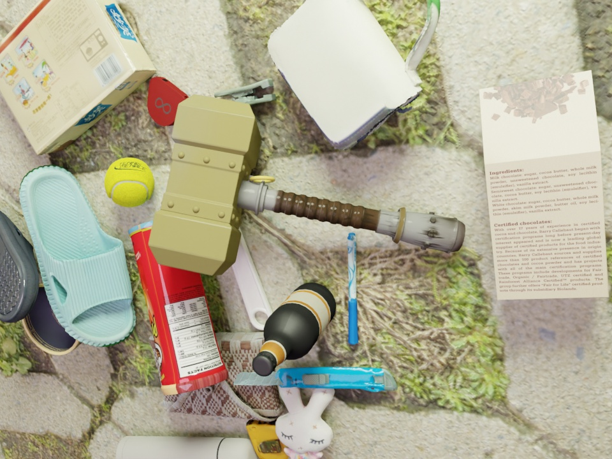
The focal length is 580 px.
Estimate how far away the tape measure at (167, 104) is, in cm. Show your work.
Edge pixels: (162, 77), (162, 126)
Real span across the line of sight ≈ 6.3 cm
Span in pixels = 126 − 77 = 49 px
Distance = focal length × real span ÷ span in pixels = 580 × 6.3 ÷ 49 = 74.6 cm
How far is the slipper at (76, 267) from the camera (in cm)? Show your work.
Edge pixels: (52, 165), (104, 346)
Real span across the line of sight ≈ 26.3 cm
Span in pixels = √((104 − 52)² + (346 − 165)²) = 188 px
Distance = focal length × real span ÷ span in pixels = 580 × 26.3 ÷ 188 = 81.1 cm
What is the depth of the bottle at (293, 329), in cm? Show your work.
Edge pixels: (325, 287), (257, 373)
Real span across the line of sight ≈ 12.6 cm
Span in pixels = √((325 − 257)² + (373 − 287)²) = 110 px
Distance = focal length × real span ÷ span in pixels = 580 × 12.6 ÷ 110 = 66.4 cm
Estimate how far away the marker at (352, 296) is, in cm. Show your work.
Edge pixels: (352, 232), (353, 345)
Real span across the line of sight ≈ 13.7 cm
Span in pixels = √((353 − 352)² + (345 − 232)²) = 113 px
Distance = focal length × real span ÷ span in pixels = 580 × 13.7 ÷ 113 = 70.3 cm
